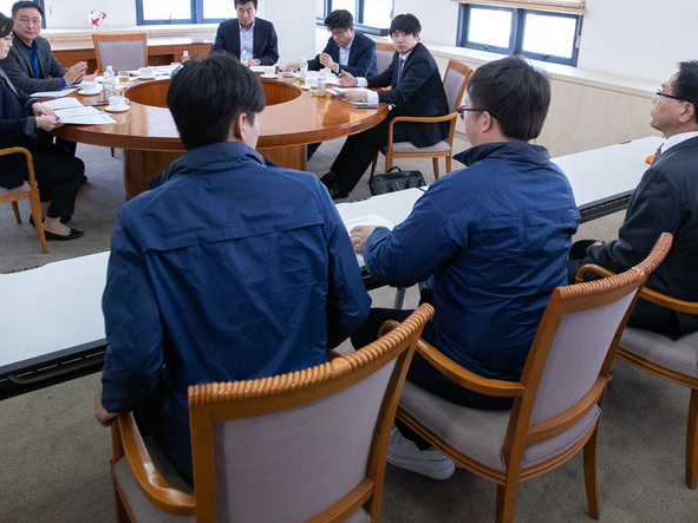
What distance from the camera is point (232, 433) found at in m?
1.06

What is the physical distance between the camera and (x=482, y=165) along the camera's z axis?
1.58m

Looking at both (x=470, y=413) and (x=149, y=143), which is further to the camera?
(x=149, y=143)

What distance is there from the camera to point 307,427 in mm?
1122

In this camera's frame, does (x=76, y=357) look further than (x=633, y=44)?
No

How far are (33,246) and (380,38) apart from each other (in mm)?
4810

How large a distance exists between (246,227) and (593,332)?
0.82 metres

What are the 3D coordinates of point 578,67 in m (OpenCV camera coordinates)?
(1.99, -1.68, 5.47)

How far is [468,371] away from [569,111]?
4079 mm

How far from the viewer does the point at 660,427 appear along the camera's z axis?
2.39 metres

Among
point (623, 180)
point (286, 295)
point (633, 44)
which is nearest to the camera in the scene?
point (286, 295)

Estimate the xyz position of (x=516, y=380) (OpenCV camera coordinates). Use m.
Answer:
(0.43, 0.30, 1.66)

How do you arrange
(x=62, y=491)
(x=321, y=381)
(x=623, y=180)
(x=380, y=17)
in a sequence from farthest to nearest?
(x=380, y=17) → (x=623, y=180) → (x=62, y=491) → (x=321, y=381)

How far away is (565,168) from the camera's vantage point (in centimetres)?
296

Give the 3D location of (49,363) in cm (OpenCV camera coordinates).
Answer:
(-65, 22, 151)

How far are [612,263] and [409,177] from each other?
179cm

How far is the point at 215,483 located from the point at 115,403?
1.10 ft

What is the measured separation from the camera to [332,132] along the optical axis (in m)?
3.55

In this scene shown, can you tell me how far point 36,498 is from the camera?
2081mm

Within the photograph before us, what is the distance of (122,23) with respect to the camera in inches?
303

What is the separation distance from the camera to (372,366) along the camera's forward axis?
112 centimetres

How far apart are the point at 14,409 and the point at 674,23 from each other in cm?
479

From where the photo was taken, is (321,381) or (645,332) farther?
(645,332)
